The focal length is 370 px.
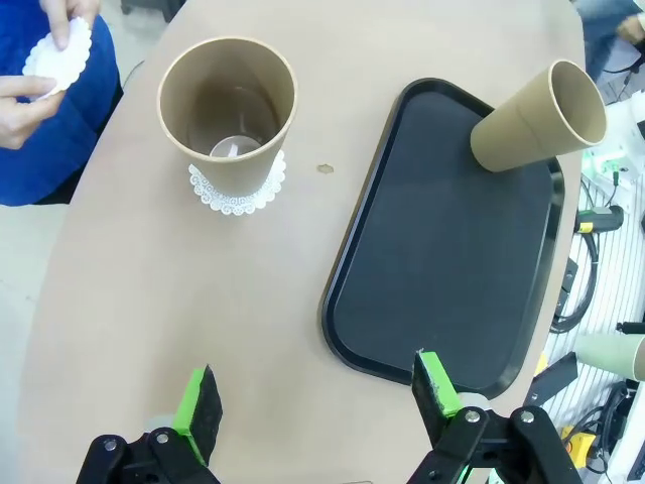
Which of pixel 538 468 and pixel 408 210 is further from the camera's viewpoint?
pixel 408 210

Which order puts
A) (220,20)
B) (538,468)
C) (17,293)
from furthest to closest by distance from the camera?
(17,293) > (220,20) > (538,468)

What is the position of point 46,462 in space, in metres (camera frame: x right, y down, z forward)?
(-0.321, 0.254, 0.282)

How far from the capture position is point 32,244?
103.8cm

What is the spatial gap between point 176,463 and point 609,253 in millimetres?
873

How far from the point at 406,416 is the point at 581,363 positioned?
19.83 inches

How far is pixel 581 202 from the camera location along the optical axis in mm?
613

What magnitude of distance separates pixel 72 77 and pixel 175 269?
0.202m

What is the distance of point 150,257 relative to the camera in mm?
329

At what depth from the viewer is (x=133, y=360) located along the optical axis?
318 mm

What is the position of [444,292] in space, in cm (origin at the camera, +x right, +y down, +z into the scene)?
(13.5, 5.2, 38.3)

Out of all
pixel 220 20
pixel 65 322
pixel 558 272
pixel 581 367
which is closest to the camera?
pixel 65 322

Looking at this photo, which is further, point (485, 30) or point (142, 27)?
point (142, 27)

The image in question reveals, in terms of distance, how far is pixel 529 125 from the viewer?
0.291 metres

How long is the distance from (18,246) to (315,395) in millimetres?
1315

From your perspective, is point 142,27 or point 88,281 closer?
point 88,281

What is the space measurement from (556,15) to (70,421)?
0.960 m

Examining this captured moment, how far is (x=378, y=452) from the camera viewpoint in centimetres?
35.8

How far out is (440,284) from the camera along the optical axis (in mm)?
383

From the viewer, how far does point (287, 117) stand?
22.5 centimetres

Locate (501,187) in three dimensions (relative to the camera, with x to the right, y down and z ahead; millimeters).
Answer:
(221, -71, 408)

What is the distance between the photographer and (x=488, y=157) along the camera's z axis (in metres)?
0.381

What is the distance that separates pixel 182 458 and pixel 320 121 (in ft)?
1.143
